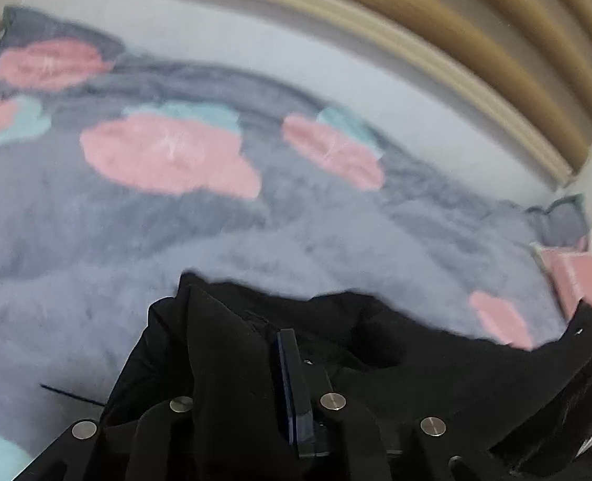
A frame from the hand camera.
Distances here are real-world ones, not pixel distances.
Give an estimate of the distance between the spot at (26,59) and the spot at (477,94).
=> Roughly 1.040 metres.
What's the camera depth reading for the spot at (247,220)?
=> Roughly 0.346 metres.
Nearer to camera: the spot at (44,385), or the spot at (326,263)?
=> The spot at (44,385).
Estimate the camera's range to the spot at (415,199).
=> Roughly 0.608 metres.
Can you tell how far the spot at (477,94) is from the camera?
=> Roughly 0.646 metres.
